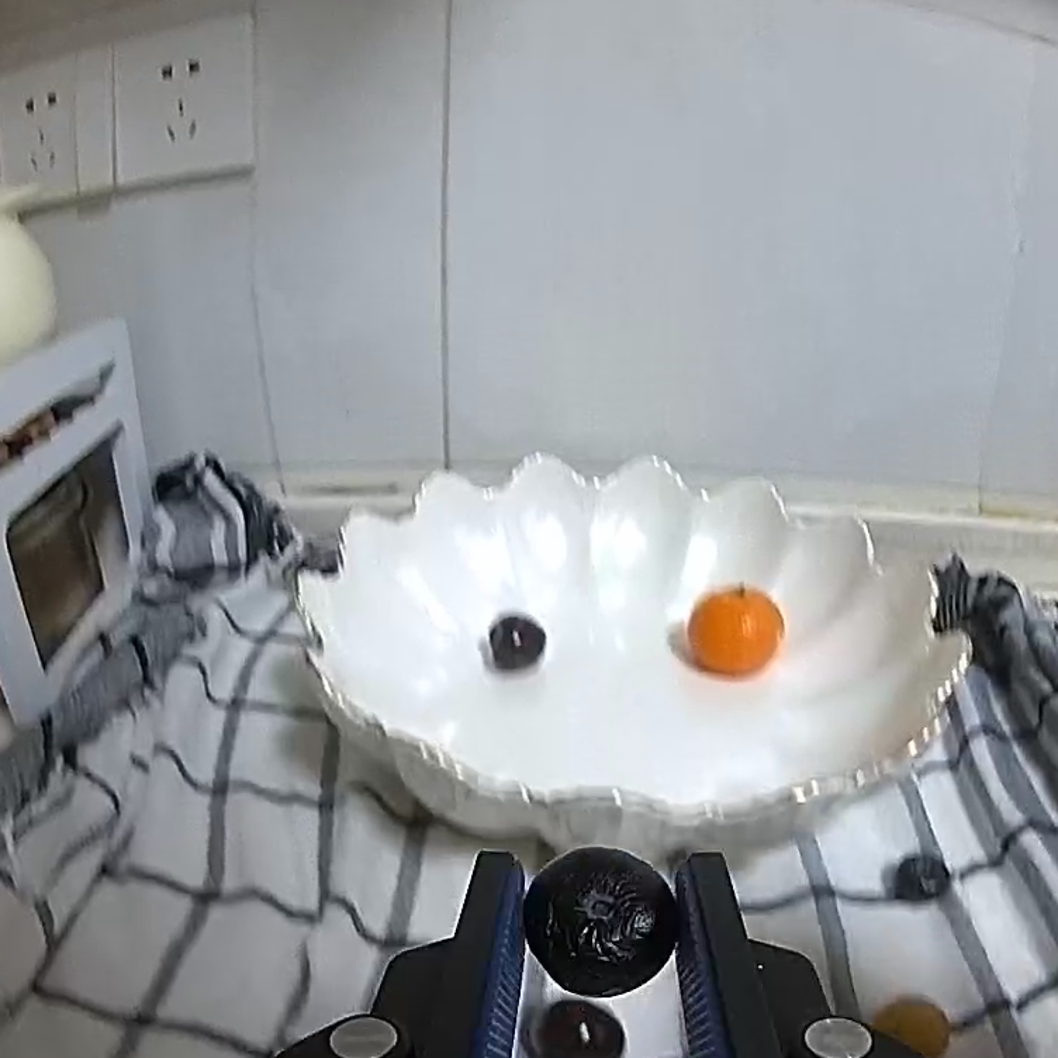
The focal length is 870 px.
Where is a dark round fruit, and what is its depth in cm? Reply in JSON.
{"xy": [595, 909], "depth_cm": 11.6}
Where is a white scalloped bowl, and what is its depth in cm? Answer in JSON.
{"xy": [619, 744], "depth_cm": 37.3}
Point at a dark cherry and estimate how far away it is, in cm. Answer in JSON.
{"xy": [518, 643], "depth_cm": 40.3}
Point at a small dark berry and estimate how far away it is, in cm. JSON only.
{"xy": [916, 878], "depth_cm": 30.6}
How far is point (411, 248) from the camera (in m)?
0.427
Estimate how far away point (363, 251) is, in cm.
42.5
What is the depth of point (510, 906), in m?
0.111
